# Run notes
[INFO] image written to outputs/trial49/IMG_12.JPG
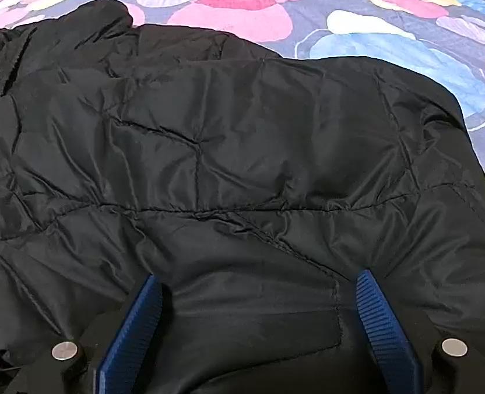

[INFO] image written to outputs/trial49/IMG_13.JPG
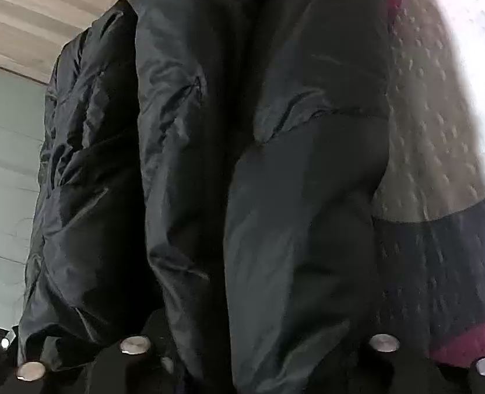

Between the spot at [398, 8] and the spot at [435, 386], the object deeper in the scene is the spot at [398, 8].
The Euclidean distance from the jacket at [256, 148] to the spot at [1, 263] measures 90.1 inches.
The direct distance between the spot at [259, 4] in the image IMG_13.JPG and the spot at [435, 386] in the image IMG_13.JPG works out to 5.2 inches.
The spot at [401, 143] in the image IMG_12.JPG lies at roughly 5.5 inches from the camera.
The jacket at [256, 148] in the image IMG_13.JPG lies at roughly 3.9 inches from the camera.
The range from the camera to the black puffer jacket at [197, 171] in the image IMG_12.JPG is 5.5 inches.
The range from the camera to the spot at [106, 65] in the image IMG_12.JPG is 7.9 inches.
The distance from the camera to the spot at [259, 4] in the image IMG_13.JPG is 4.7 inches.
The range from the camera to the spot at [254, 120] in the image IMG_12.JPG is 5.8 inches.
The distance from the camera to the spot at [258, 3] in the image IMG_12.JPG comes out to 13.1 inches.
